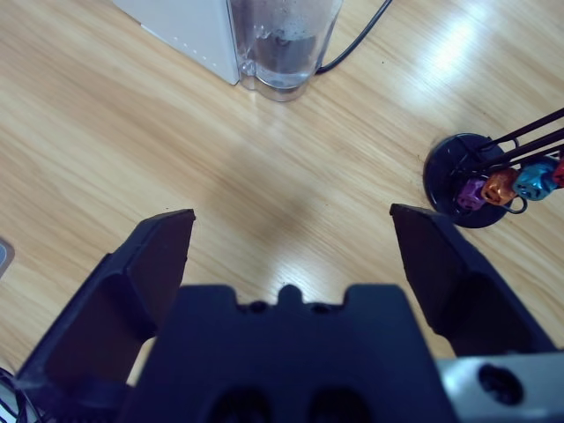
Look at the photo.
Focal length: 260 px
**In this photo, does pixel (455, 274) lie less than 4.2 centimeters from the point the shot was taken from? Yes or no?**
No.

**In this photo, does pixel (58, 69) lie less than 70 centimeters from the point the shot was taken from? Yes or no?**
Yes.

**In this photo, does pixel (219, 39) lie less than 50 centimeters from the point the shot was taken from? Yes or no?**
Yes.

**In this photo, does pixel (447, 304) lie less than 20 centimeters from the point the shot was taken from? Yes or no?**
Yes.

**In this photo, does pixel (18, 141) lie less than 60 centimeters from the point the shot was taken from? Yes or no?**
Yes.

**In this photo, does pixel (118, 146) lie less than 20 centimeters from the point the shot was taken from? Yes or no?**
No.

